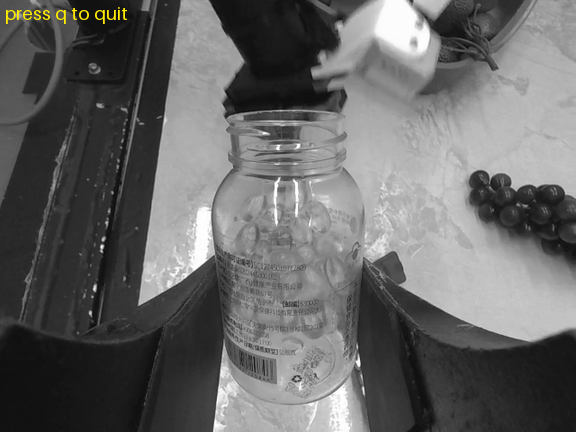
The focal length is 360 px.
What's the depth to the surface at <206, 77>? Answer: ~17.5 in
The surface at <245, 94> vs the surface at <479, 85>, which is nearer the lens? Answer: the surface at <245, 94>
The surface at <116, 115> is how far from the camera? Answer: ~16.3 in
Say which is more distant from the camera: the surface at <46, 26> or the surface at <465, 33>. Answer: the surface at <46, 26>
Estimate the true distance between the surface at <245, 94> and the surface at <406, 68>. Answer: ~4.6 in
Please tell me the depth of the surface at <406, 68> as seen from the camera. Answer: ~8.3 in
